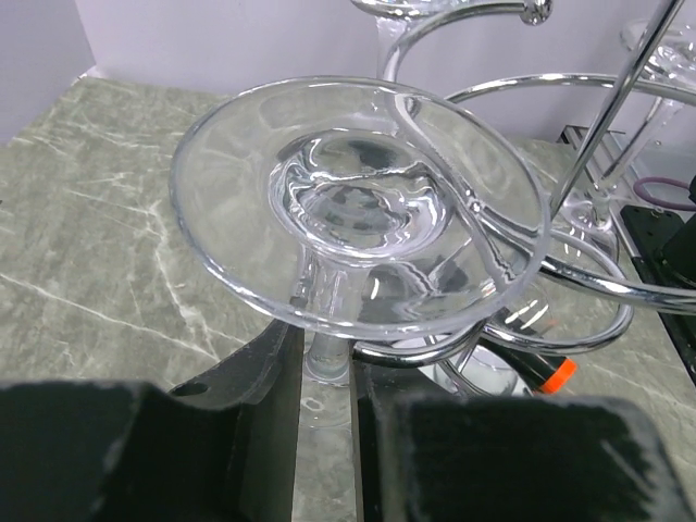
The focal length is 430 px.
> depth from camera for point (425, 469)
1.2in
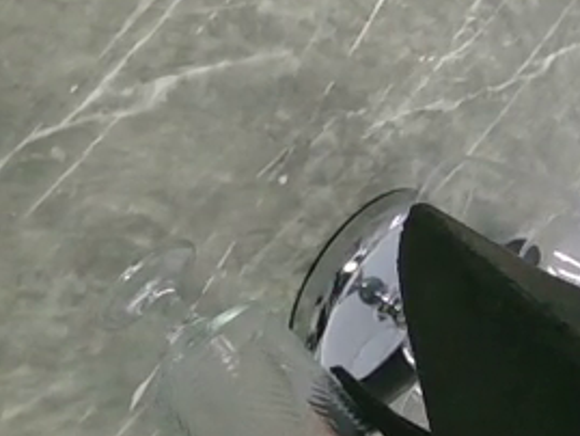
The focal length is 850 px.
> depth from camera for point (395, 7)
18.5in
